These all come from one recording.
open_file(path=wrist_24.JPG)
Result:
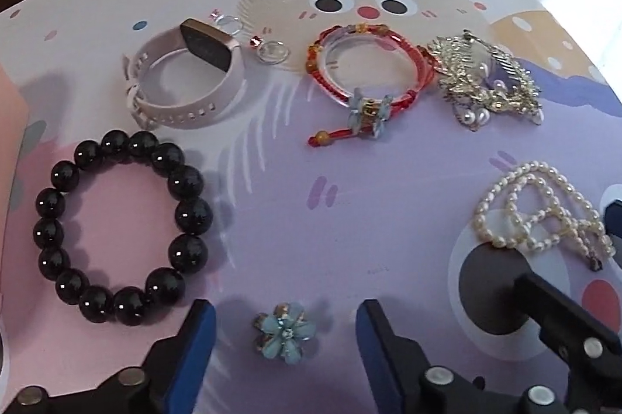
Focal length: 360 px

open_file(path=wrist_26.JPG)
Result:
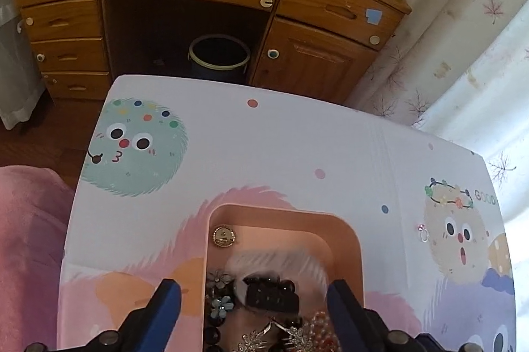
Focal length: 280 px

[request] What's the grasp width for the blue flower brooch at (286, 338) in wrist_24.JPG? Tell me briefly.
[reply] Roughly 22 mm.
